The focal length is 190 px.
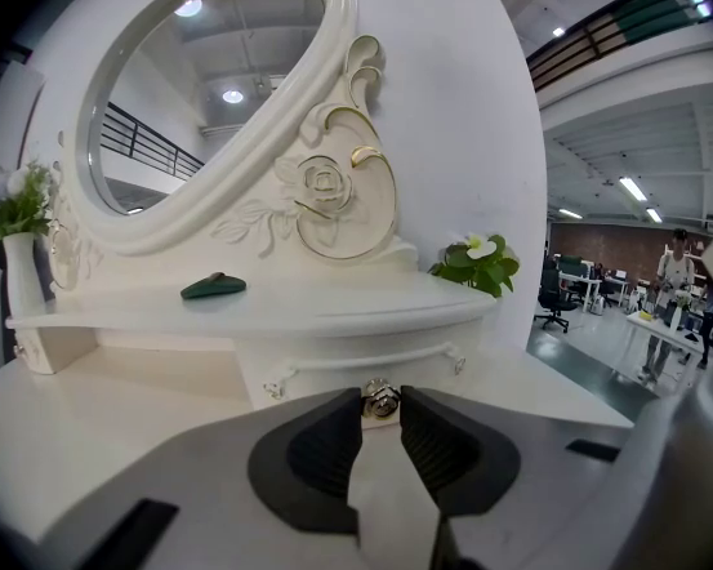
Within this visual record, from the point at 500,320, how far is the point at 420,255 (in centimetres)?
21.9

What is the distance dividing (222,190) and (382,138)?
21.3 cm

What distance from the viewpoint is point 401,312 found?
0.109 meters

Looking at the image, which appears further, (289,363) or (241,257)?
(241,257)

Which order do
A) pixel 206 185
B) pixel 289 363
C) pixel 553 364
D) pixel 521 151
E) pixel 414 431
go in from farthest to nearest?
pixel 553 364 > pixel 521 151 > pixel 206 185 > pixel 289 363 > pixel 414 431

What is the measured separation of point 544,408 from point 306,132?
1.232ft

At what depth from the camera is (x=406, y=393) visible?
0.296ft

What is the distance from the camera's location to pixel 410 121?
235 mm

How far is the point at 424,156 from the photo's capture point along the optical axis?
0.248 meters

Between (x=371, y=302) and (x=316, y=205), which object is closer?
(x=371, y=302)

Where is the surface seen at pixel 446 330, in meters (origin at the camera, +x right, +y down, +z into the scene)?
(0.058, 0.030, 0.116)

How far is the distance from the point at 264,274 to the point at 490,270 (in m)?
0.242

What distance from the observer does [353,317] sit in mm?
106

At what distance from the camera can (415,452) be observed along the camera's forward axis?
0.074 m

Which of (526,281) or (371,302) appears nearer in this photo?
(371,302)

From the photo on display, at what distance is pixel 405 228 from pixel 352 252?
9.4 centimetres

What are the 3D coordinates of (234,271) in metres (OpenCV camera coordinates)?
(-0.144, -0.017, 0.213)

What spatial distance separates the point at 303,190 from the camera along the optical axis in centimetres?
18.5

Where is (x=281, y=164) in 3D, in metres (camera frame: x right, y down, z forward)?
(-0.085, -0.134, 0.195)

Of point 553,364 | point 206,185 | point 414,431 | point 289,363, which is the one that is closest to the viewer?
point 414,431

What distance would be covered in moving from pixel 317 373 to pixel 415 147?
12.07 inches

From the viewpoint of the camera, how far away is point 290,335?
0.347 ft

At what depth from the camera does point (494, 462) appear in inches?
1.32
